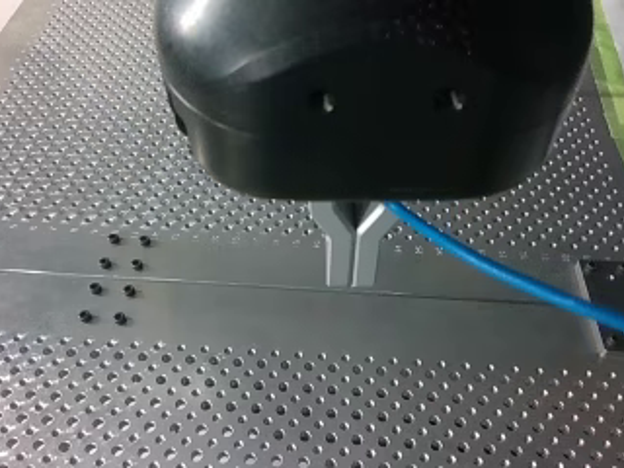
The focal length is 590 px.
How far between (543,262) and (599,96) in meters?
0.296

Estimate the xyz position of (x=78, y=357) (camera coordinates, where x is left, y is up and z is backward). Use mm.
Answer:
(194, -103, -490)

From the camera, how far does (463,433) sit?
456 millimetres

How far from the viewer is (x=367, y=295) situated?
54.0cm

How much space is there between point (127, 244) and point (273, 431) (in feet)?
0.783

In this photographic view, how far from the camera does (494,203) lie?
0.620 metres

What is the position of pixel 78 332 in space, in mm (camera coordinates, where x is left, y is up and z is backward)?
(200, -85, -507)

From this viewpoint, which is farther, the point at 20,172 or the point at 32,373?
the point at 20,172

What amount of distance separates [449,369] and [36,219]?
0.423m

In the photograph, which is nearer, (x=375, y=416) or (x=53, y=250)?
(x=375, y=416)

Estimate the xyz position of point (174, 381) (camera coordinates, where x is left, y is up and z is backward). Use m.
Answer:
(0.112, -0.120, -0.478)

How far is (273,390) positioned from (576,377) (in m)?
0.249

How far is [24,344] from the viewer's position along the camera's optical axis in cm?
49.8

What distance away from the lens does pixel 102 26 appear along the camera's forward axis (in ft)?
2.728

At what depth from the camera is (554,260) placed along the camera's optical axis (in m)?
0.571

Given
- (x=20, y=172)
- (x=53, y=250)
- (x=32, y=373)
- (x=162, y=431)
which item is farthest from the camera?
(x=20, y=172)

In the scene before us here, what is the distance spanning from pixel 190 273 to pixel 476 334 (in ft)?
0.867

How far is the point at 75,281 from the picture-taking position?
54.2 centimetres

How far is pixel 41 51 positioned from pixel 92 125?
7.13 inches

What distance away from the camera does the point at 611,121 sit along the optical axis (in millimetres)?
714

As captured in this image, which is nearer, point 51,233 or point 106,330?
point 106,330

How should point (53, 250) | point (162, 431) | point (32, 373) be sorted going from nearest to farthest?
point (162, 431)
point (32, 373)
point (53, 250)

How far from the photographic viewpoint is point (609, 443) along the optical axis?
1.488ft
